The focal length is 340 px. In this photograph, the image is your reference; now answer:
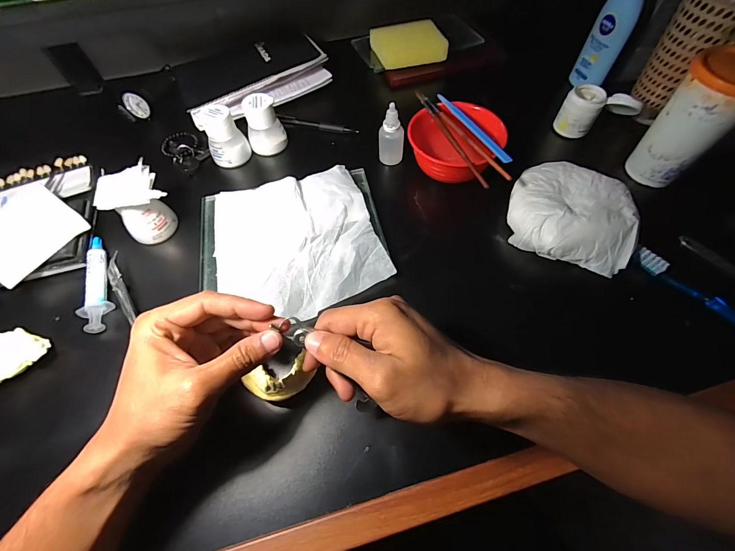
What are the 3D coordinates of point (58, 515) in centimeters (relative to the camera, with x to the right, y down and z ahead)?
(-17.9, 13.9, 19.4)

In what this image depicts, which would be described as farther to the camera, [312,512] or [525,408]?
[312,512]

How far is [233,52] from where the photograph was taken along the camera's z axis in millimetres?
518

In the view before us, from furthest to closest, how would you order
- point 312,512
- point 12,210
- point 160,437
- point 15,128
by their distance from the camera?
1. point 15,128
2. point 12,210
3. point 312,512
4. point 160,437

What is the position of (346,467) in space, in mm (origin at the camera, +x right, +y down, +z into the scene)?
(-17, 156, 271)

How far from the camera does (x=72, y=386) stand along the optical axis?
327 millimetres

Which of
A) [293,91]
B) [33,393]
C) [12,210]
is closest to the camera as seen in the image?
[33,393]

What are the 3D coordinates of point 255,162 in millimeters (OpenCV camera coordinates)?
(-157, -158, 469)

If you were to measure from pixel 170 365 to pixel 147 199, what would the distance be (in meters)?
0.199

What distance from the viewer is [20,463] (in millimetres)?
292

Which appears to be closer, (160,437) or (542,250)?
(160,437)

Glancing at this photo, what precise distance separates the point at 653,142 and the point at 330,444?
0.464m

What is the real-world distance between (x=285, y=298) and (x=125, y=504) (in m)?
0.186

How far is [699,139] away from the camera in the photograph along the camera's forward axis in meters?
0.341

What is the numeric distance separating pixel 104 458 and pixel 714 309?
0.499 meters

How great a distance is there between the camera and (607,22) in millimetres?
431

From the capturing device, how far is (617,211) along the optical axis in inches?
13.32

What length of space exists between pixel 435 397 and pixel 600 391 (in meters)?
0.111

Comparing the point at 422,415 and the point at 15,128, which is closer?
the point at 422,415

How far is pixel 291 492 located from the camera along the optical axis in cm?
26.2

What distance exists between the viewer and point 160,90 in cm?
50.7

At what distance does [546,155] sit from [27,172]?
70.0 centimetres

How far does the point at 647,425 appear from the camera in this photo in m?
0.210
